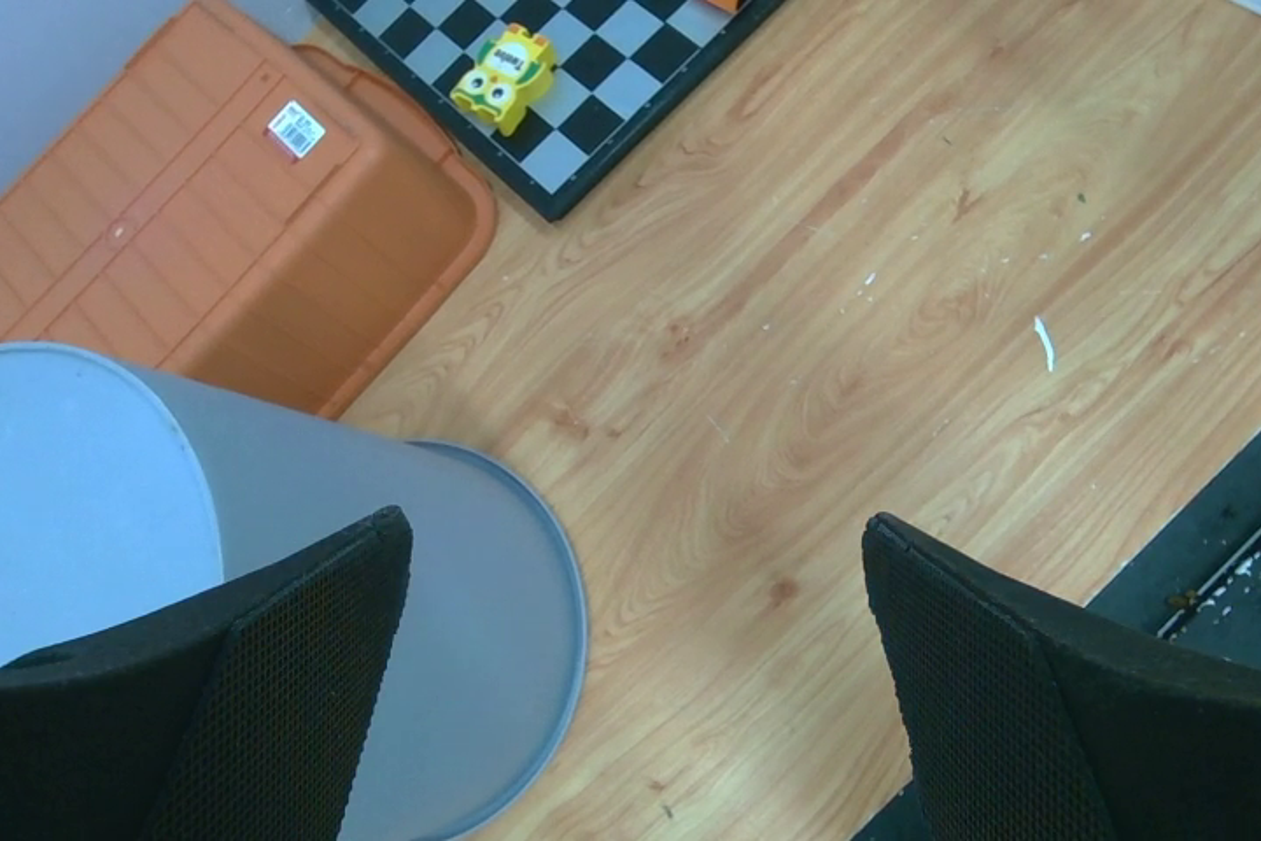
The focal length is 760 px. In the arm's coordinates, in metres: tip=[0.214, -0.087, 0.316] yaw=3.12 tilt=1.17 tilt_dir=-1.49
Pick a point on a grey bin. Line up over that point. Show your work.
Grey bin: pixel (84, 456)
Going straight down, the gripper lands at: (762, 606)
Offset right in the image ~ -0.185 m
Offset up in the image ~ 0.030 m
Image right, in the arm's axes = (cos(yaw), sin(yaw)) = (cos(3.12), sin(3.12)) = (-1.000, 0.022)
Image up, in the arm's axes = (-sin(yaw), cos(yaw)) = (-0.022, -1.000)
Move = offset right * image right + offset up * image up = -0.185 * (-1.000, 0.022) + 0.030 * (-0.022, -1.000) = (0.184, -0.034) m
Goal = tip + move = (0.214, -0.087) + (0.184, -0.034) = (0.398, -0.121) m
Distance to move = sqrt(0.184**2 + (-0.034)**2) = 0.187 m
Already lined up (within 0.02 m)? 0.187 >= 0.02, so no
